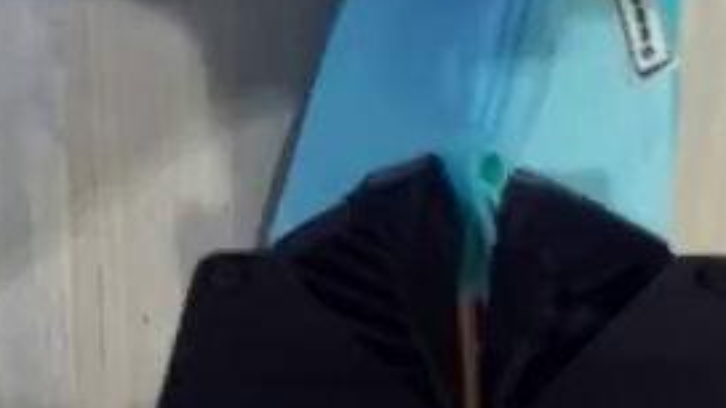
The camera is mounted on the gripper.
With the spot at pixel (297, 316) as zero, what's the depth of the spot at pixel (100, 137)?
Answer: The spot at pixel (100, 137) is 123 mm farther back.
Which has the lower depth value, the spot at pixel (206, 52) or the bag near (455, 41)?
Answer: The bag near (455, 41).
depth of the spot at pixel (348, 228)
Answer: Maybe 179 mm.
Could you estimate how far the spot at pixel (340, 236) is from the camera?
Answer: The depth is 177 mm.
